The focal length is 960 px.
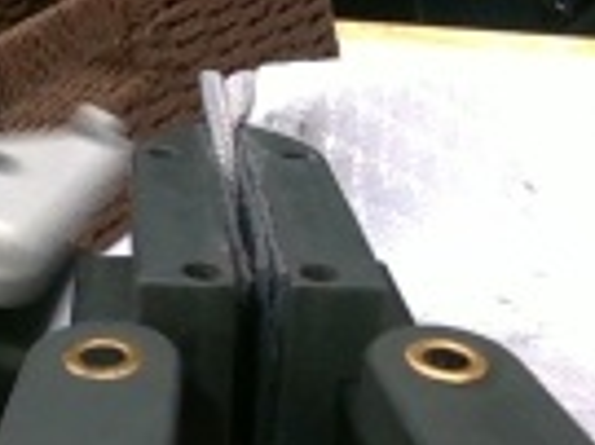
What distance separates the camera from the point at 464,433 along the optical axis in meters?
0.067

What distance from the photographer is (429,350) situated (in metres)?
0.078

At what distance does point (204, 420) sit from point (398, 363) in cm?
2.0

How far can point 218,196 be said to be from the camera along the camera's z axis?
3.92 inches

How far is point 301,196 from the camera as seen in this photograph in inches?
3.83

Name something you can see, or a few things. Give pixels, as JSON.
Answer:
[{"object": "mesh bag", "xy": [222, 112]}]

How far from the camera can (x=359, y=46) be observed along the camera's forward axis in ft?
1.986

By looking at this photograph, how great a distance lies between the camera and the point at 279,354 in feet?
0.271

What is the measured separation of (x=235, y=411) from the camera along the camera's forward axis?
90 millimetres

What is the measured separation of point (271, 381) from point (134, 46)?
36.5 centimetres

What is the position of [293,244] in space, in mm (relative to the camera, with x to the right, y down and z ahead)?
(-1, 2, 87)

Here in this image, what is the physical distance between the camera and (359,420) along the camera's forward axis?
2.98 inches

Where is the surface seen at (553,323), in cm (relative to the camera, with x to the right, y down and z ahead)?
(8.9, 3.6, 36.5)
